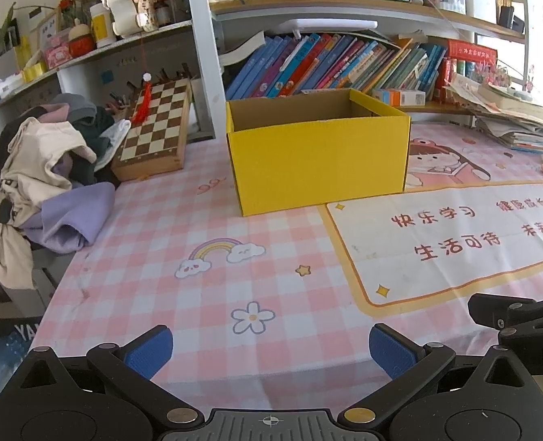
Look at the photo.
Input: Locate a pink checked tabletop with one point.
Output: [190, 233]
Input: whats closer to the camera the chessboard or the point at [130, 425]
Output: The point at [130, 425].
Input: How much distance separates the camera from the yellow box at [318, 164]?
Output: 37.5 centimetres.
